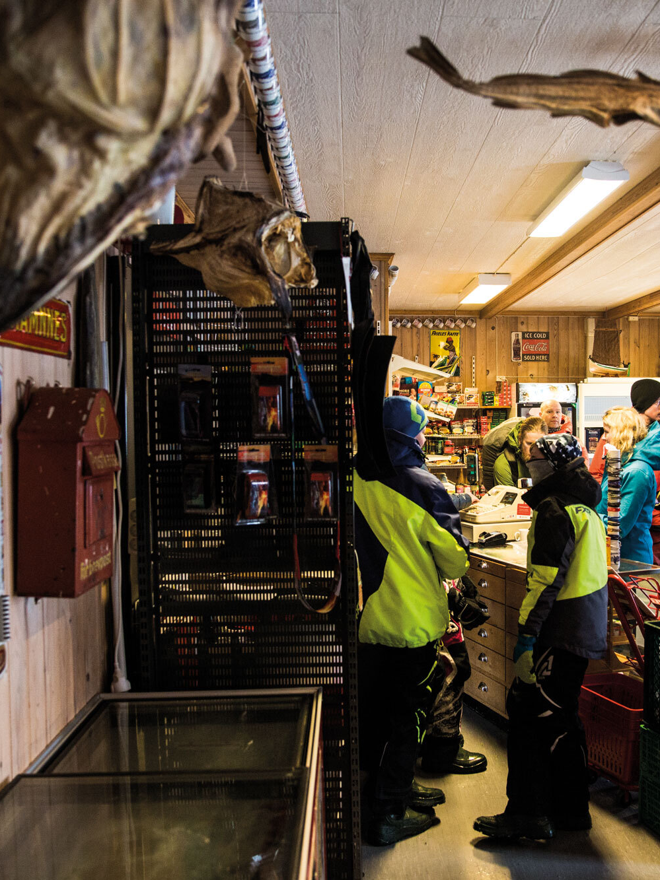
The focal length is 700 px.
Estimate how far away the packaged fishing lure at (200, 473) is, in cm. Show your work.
Endpoints: (199, 441), (198, 513)
Actual size ~ 22.6 cm
Apparent size = sqrt((199 - 198)**2 + (513 - 441)**2) = 72 px
Depth = focal length * actual size / apparent size = 700 * 22.6 / 72 = 219.7 cm
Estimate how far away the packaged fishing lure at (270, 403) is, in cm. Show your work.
Endpoints: (270, 356), (272, 439)
Actual size ~ 26.0 cm
Apparent size = sqrt((272 - 270)**2 + (439 - 356)**2) = 83 px
Depth = focal length * actual size / apparent size = 700 * 26.0 / 83 = 219.3 cm
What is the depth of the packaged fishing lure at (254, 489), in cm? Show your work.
Endpoints: (254, 444), (254, 524)
Actual size ~ 24.8 cm
Apparent size = 524 - 444 = 80 px
Depth = focal length * actual size / apparent size = 700 * 24.8 / 80 = 217.0 cm
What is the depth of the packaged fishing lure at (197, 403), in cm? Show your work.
Endpoints: (194, 364), (195, 441)
Actual size ~ 23.8 cm
Apparent size = sqrt((195 - 194)**2 + (441 - 364)**2) = 77 px
Depth = focal length * actual size / apparent size = 700 * 23.8 / 77 = 216.4 cm
